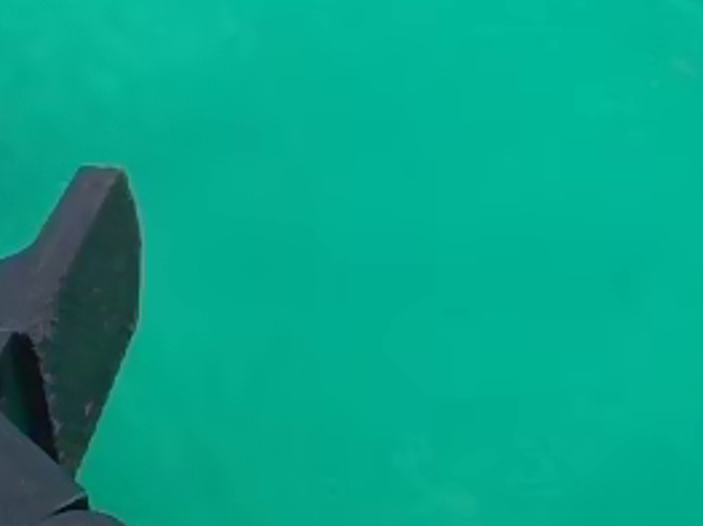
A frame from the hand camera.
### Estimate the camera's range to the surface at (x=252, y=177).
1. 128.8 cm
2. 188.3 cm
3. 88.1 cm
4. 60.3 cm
4

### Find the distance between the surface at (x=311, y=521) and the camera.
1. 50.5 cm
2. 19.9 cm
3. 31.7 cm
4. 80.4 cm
1

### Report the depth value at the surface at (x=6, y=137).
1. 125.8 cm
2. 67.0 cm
2

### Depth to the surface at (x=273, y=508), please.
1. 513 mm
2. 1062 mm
1

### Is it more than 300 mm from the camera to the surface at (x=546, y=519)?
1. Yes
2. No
1

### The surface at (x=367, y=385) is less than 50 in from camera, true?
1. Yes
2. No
1

